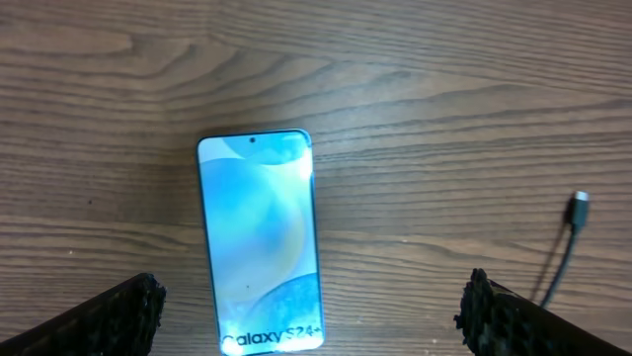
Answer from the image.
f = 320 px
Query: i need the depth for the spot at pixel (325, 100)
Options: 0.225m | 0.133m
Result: 0.225m
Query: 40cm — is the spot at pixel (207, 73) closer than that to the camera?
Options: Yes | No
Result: Yes
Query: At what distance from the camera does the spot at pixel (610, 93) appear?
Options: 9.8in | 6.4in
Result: 9.8in
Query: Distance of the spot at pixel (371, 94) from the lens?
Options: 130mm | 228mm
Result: 228mm
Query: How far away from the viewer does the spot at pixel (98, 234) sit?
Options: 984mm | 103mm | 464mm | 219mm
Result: 219mm
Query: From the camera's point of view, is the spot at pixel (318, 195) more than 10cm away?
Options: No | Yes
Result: Yes
